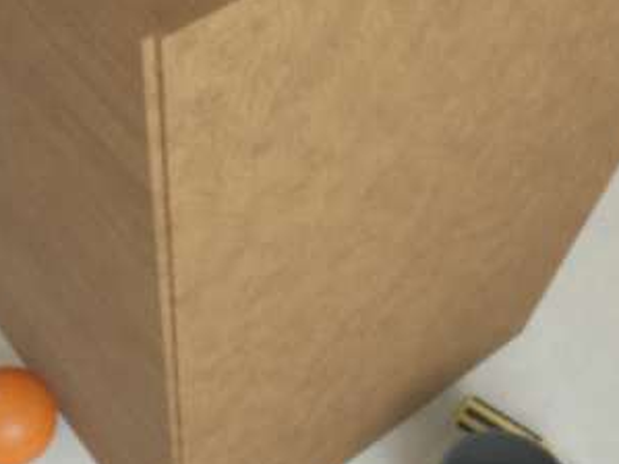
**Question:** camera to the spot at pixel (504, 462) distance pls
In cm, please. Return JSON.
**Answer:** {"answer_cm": 55.2}

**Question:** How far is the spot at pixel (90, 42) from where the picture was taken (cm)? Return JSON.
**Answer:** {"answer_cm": 22.6}

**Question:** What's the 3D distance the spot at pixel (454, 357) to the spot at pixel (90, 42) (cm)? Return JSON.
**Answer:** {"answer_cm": 42.6}

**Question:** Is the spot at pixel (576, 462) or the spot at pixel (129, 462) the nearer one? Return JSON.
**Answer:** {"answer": "spot at pixel (129, 462)"}

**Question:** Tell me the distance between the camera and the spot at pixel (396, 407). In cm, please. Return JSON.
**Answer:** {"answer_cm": 59.3}

